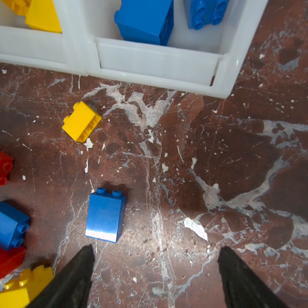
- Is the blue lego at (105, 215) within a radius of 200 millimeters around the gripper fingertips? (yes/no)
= yes
